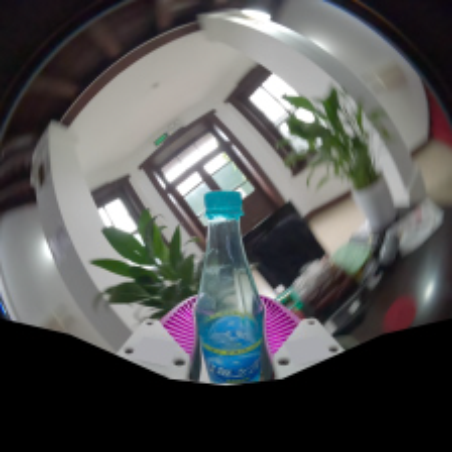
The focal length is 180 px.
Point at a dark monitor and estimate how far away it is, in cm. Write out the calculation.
Pixel: (287, 247)
Edges: (258, 267), (307, 228)
Size in pixels = √((307 − 258)² + (267 − 228)²) = 63 px
Physical size ≈ 33.9 cm
Depth = focal length × physical size / size in pixels = 180 × 33.9 / 63 = 96.9 cm
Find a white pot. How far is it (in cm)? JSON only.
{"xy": [372, 204], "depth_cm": 41.8}
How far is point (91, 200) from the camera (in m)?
1.21
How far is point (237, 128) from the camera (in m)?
3.08
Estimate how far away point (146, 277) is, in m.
0.45
